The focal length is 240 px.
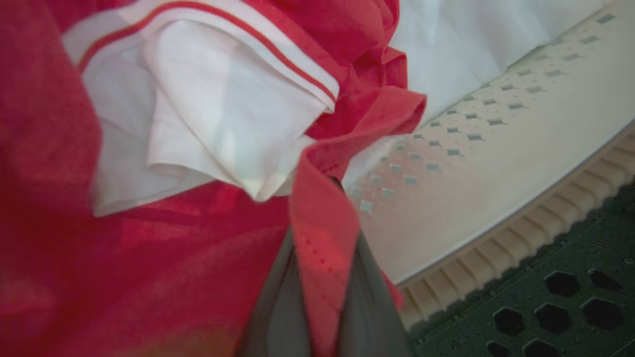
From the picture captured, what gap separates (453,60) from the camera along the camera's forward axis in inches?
5.70

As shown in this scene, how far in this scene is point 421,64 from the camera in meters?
0.148

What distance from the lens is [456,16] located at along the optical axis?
0.454 feet
